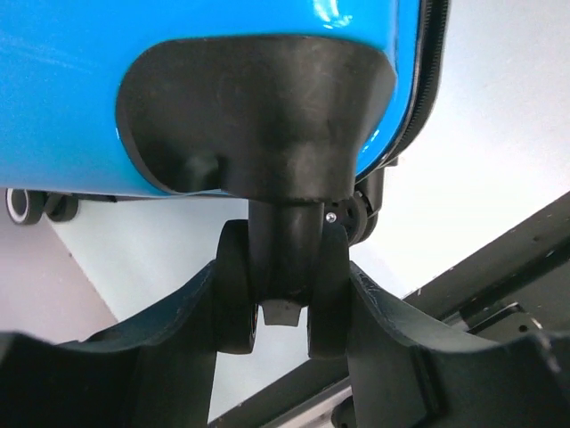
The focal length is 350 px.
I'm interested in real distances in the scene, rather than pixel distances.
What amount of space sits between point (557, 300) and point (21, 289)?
0.541 meters

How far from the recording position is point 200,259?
0.366 metres

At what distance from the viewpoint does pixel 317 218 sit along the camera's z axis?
0.110 m

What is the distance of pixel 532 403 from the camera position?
0.034 m

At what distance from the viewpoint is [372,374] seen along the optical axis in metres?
0.082

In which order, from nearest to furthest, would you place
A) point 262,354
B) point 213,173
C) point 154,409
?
point 154,409, point 213,173, point 262,354

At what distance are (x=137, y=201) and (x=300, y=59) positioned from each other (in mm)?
351

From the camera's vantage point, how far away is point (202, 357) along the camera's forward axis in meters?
0.098

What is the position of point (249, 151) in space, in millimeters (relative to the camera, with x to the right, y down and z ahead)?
(-10, -17, 89)

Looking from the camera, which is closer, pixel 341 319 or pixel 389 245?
pixel 341 319

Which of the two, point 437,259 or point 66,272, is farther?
point 66,272

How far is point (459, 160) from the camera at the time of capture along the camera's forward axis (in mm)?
281

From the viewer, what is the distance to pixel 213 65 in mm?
80

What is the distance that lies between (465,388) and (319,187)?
5.7cm

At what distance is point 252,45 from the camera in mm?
76

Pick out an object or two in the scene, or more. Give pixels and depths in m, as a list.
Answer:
- wheel (283, 267): 0.111 m

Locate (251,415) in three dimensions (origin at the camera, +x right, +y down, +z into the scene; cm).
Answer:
(-4.0, 21.5, 37.5)

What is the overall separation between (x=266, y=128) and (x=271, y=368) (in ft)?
1.074
